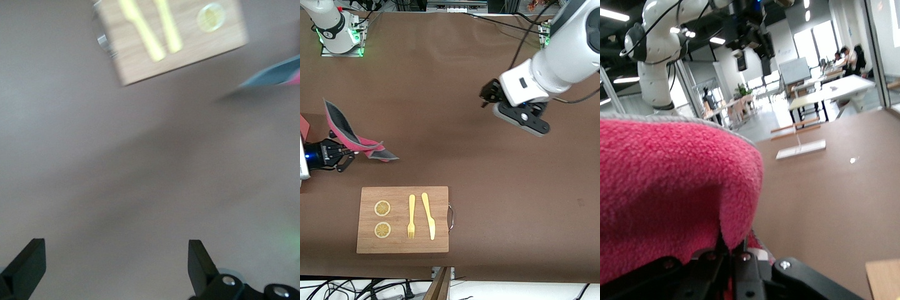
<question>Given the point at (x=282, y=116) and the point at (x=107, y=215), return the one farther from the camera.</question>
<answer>point at (x=282, y=116)</answer>
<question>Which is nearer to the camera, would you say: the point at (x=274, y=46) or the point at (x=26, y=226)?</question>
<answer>point at (x=26, y=226)</answer>
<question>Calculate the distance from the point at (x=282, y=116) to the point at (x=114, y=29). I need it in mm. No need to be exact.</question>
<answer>520</answer>
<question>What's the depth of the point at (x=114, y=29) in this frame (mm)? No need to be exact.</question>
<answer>515</answer>
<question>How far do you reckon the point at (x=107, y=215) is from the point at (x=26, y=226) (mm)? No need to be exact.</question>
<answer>171</answer>
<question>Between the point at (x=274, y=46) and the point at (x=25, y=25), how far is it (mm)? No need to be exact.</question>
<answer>619</answer>
